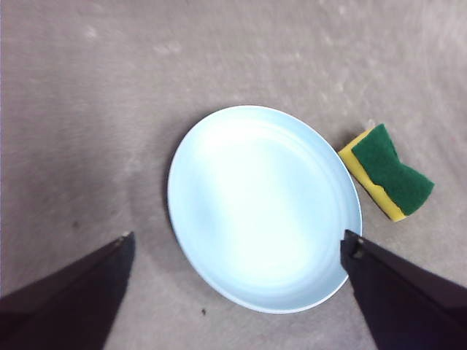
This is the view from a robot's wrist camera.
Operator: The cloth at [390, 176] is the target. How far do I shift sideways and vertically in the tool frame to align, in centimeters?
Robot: right by 17.2cm, down by 6.1cm
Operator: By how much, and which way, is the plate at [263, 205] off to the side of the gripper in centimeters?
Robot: right by 2.4cm
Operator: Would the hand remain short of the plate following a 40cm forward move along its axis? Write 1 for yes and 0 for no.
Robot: 0
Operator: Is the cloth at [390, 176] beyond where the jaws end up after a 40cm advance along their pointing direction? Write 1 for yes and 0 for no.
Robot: 0
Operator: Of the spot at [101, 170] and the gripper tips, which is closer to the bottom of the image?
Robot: the gripper tips
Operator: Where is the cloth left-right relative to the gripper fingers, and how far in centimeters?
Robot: right by 17.2cm
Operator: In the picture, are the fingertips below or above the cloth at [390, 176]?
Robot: below
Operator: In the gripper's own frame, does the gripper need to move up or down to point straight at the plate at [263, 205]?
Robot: down
